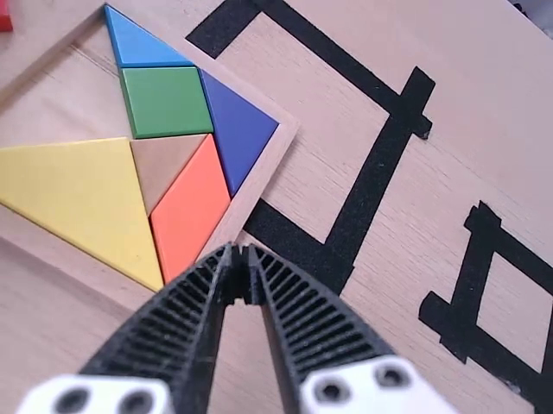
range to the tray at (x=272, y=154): 0.19 metres
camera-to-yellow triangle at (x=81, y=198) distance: 0.15 metres
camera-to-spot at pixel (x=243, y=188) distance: 0.18 metres
